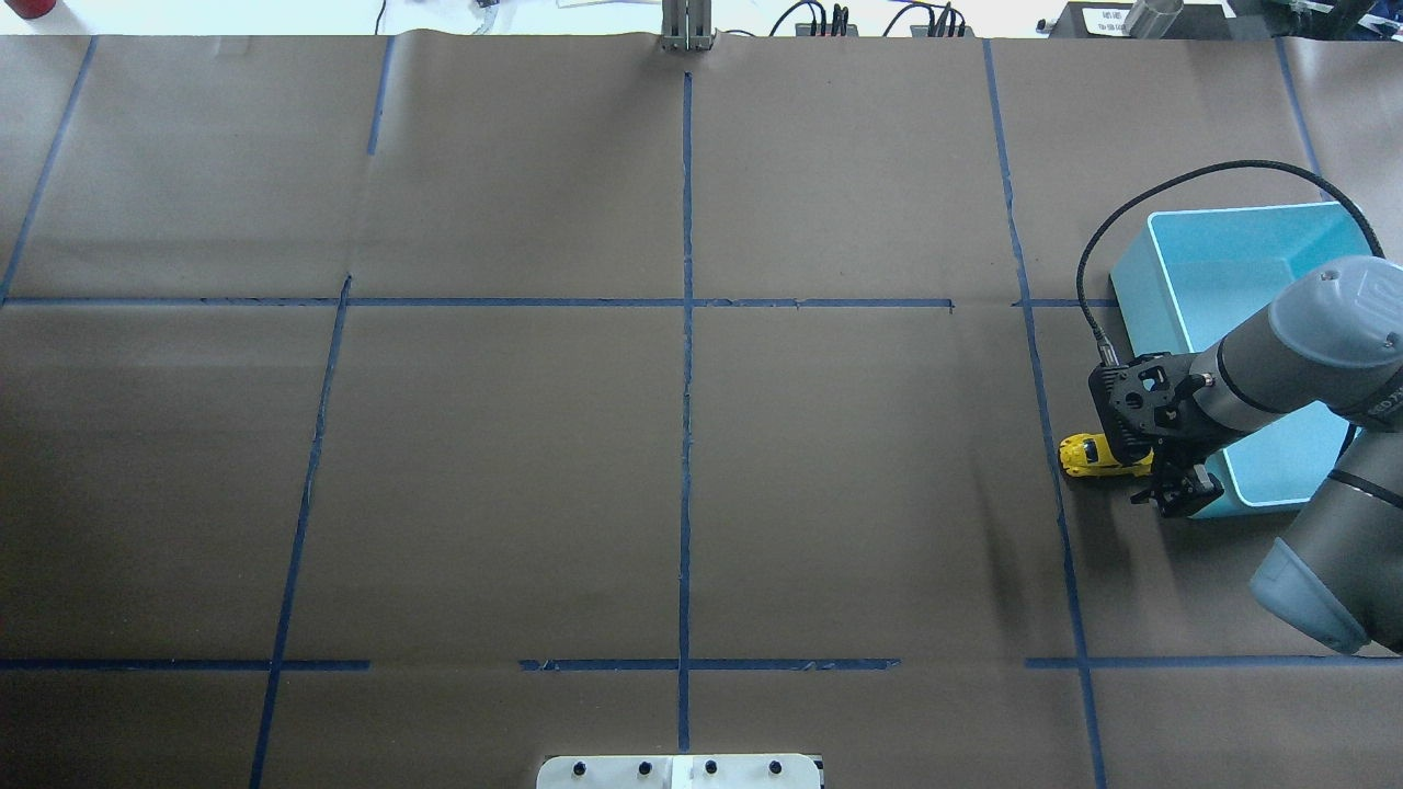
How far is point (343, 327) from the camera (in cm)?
88.6
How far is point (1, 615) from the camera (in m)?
0.76
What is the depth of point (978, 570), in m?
0.79
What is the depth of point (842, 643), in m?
0.77
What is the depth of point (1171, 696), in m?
0.75
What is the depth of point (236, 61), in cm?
102.3
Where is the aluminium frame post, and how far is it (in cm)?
(686, 24), 99.3 cm
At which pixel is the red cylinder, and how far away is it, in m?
(31, 9), 1.166 m
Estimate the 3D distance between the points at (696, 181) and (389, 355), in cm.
42.0
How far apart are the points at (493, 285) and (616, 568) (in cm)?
36.2
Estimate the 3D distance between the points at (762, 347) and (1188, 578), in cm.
50.6
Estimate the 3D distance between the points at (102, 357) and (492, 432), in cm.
45.4
